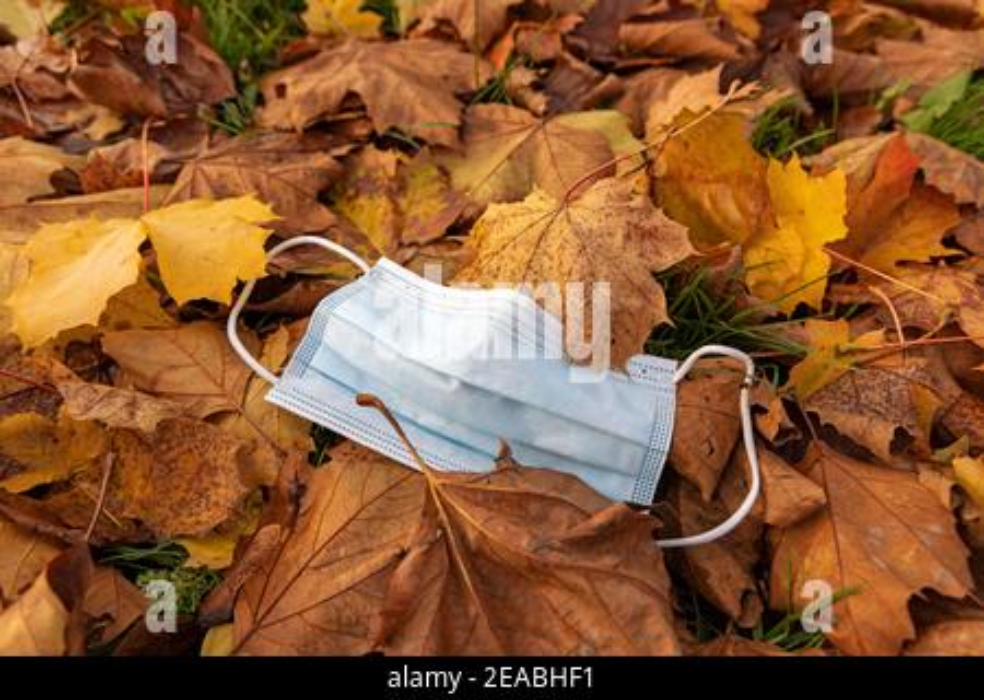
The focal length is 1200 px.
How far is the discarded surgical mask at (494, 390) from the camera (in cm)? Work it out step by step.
Opposite edges: (226, 319), (758, 463)
Actual span ≈ 23.2 cm
Span in the image = √((758 - 226)² + (463 - 319)²) = 551 px
Distance = focal length × actual span / span in the image = 1200 × 23.2 / 551 = 50.5 cm
